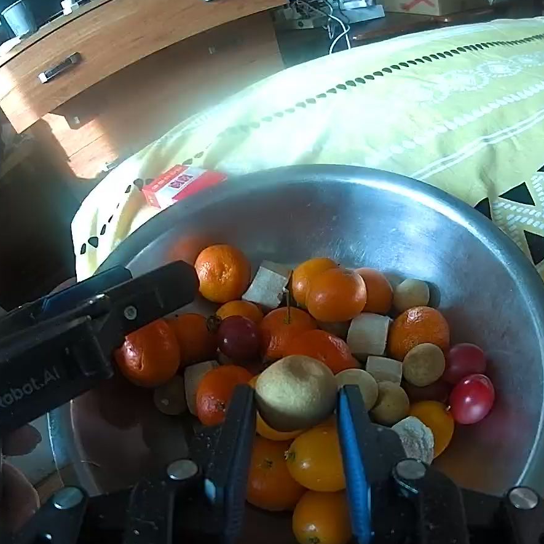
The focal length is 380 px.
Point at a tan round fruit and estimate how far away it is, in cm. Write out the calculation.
Position in the image: (295, 392)
Opposite edges: (278, 361), (314, 425)
Size in pixels = √((314 - 278)² + (425 - 361)²) = 73 px
Real size ≈ 2.3 cm
Distance from the camera = focal length × real size / size in pixels = 380 × 2.3 / 73 = 12.0 cm
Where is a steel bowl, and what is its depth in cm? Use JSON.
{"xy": [512, 286], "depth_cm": 19.4}
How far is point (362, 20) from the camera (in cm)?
107.7
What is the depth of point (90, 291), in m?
0.176
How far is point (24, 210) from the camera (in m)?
0.912
